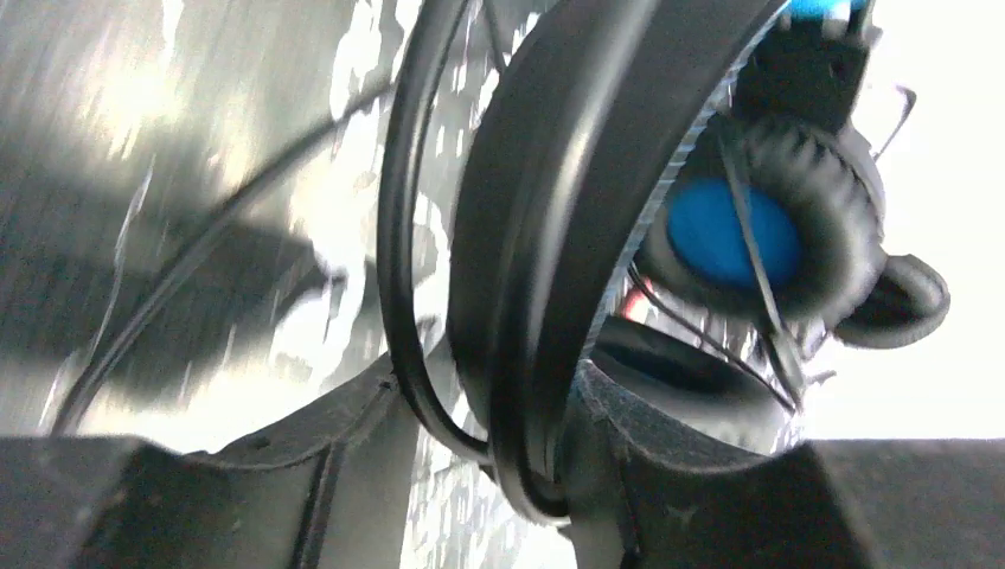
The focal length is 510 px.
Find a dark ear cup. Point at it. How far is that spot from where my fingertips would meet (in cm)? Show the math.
Where the fingertips would meet: pixel (485, 350), depth ≈ 14.9 cm
Dark ear cup: pixel (902, 313), depth ≈ 45.7 cm
Forward = object depth - fingertip depth = 45.7 - 14.9 = 30.8 cm
Right of the fingertips ≈ 37.2 cm
Down from the fingertips ≈ 0.4 cm
Total distance = sqrt(forward^2 + right^2 + down^2) = sqrt(30.8^2 + 37.2^2 + 0.4^2) = 48.3 cm
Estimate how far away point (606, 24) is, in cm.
6.7
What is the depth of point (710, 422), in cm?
18.3
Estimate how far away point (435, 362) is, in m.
0.20
